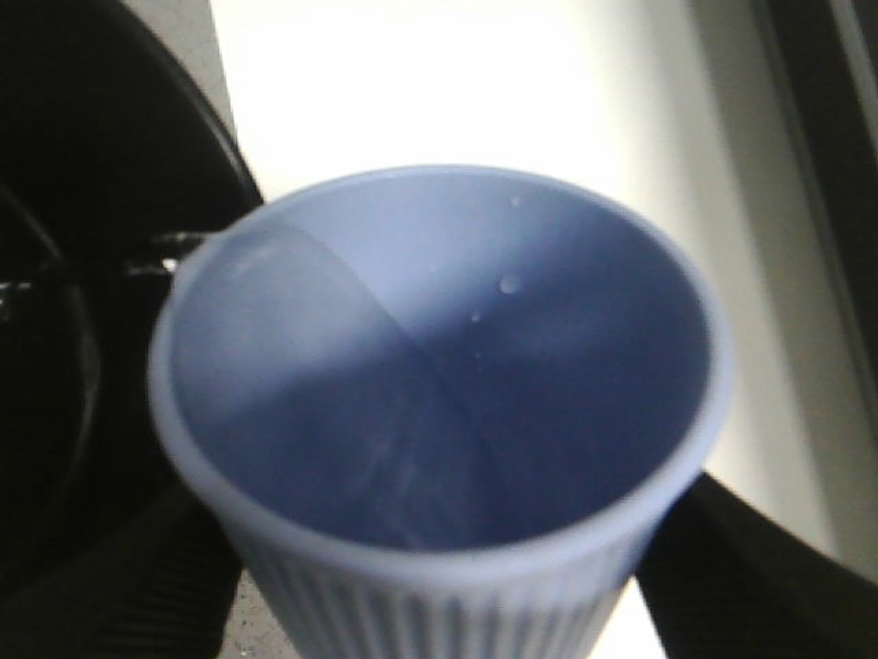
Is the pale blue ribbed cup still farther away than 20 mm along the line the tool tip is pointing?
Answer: yes
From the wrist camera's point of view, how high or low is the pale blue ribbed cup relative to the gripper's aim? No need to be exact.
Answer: up by 5 mm
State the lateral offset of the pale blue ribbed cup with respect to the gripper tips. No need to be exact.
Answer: left by 1 mm
